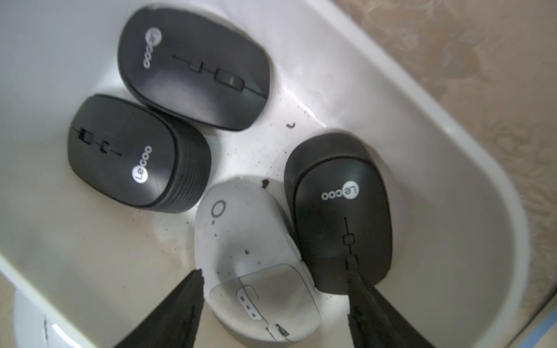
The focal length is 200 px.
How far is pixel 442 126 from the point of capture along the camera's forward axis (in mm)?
73

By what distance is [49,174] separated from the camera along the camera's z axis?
0.119 m

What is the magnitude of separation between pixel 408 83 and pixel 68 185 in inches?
7.56

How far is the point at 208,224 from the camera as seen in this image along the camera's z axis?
11.9 cm

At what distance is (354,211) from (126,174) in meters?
0.136

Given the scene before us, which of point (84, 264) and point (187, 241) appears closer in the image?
point (84, 264)

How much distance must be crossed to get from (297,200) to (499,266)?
0.089 meters

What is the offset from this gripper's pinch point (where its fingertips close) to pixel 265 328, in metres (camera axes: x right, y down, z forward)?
(-0.006, 0.028, 0.010)

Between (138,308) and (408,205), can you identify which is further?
(408,205)

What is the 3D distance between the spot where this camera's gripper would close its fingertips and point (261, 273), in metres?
0.012

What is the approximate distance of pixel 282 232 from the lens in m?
0.114

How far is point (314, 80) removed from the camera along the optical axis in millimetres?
118

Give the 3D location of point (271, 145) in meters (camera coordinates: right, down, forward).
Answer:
(-0.003, -0.019, 0.143)

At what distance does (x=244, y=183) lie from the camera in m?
0.130

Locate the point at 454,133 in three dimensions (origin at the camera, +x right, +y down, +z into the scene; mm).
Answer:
(67, -14, 73)

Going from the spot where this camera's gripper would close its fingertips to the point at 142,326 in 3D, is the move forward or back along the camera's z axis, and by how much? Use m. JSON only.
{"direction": "back", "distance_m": 0.032}

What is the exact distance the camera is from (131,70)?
0.375ft

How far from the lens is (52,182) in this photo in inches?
4.64

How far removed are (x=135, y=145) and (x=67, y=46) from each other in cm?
6.6

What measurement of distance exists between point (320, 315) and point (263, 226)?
59 mm

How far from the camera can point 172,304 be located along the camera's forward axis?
0.072 metres

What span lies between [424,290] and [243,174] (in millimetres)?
125

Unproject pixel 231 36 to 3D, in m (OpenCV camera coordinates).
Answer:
(-0.026, -0.077, 0.118)

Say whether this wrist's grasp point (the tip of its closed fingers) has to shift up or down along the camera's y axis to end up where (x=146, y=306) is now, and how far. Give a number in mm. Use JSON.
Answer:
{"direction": "down", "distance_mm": 18}

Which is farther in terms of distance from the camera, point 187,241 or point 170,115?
point 187,241
